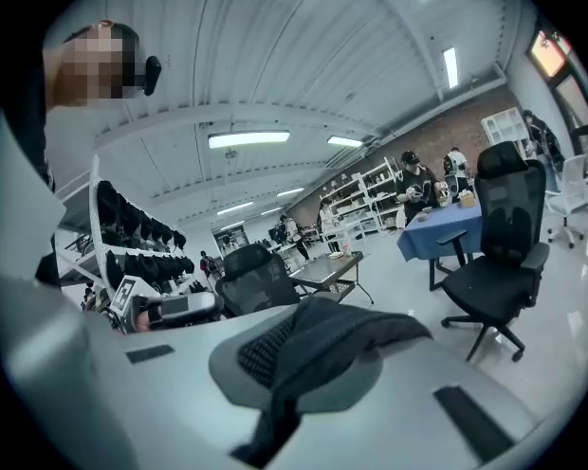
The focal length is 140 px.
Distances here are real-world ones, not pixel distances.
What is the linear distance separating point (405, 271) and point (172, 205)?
5234 mm

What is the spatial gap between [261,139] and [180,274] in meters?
2.141

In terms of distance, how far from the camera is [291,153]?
346.6 cm

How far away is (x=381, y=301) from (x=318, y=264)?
0.871m

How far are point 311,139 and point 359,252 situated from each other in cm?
300.7

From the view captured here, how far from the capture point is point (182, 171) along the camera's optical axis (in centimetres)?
226.5

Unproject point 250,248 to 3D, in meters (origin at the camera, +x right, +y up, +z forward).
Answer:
(-0.322, -0.102, 1.040)

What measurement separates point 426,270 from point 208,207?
5.791 meters

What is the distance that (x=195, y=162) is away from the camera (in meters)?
2.227

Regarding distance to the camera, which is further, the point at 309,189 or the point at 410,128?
the point at 309,189

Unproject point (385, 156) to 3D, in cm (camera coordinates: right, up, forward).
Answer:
(248.9, 216.5, 320.9)

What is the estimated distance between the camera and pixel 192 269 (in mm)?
2076

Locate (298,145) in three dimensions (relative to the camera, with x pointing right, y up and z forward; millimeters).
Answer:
(88, 2191, 3159)

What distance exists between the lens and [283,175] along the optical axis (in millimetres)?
4484

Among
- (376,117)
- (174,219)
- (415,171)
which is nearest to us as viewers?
(415,171)

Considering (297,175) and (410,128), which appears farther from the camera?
(297,175)

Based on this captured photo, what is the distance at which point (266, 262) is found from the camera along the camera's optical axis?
1082 millimetres

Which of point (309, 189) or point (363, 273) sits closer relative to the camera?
point (363, 273)

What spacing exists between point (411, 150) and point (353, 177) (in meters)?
1.952

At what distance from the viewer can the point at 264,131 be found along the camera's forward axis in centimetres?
179.1

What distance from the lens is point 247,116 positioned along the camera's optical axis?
60.16 inches

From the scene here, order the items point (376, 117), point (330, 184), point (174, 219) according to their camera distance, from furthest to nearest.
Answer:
1. point (330, 184)
2. point (174, 219)
3. point (376, 117)

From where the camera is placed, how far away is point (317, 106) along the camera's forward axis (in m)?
1.963
